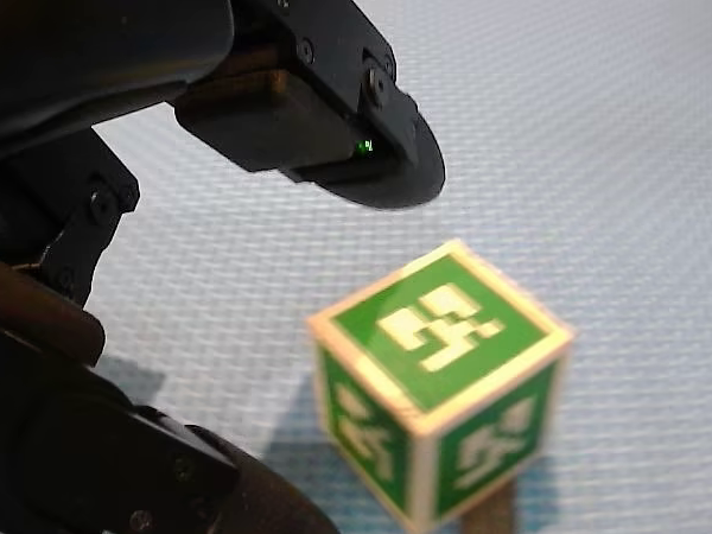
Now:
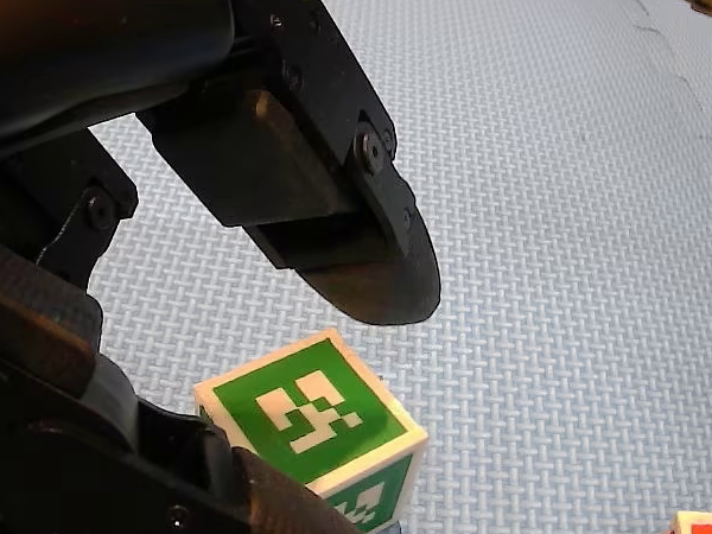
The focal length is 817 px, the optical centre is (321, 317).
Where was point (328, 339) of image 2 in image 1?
[449, 255]
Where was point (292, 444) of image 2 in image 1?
[425, 363]
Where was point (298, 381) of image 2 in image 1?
[423, 299]
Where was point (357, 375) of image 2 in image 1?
[488, 284]
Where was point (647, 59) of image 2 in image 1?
out of view
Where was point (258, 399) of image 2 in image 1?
[381, 322]
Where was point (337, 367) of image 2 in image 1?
[464, 279]
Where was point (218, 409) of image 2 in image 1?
[339, 339]
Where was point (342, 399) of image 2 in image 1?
[474, 310]
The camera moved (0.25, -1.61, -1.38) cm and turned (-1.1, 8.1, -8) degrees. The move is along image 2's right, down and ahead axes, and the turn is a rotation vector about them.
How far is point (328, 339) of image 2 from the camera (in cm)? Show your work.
In image 1: (449, 255)
Lens distortion: small
With the camera's turn undone = (449, 255) rotated by (1.1, -8.1, 8) degrees = (341, 250)
Parallax in y = 250 − 339 = -89 px
Pixels from centre = 250 − 317 = -67 px
Depth = (focal length × move down − pixels from centre × move ahead) ÷ parallax = (817 × (-1.61) − (-67) × (-1.38)) ÷ (-89) = (-1315.37 − 92.46) ÷ (-89) = -1407.83 ÷ (-89) = 15.8 cm
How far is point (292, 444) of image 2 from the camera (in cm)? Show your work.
In image 1: (425, 363)
Lens distortion: small
With the camera's turn undone = (425, 363) rotated by (1.1, -8.1, 8) degrees = (303, 353)
Parallax in y = 353 − 444 = -91 px
Pixels from centre = 353 − 317 = 36 px
Depth = (focal length × move down − pixels from centre × move ahead) ÷ parallax = (817 × (-1.61) − 36 × (-1.38)) ÷ (-91) = (-1315.37 − (-49.68)) ÷ (-91) = -1265.69 ÷ (-91) = 13.9 cm
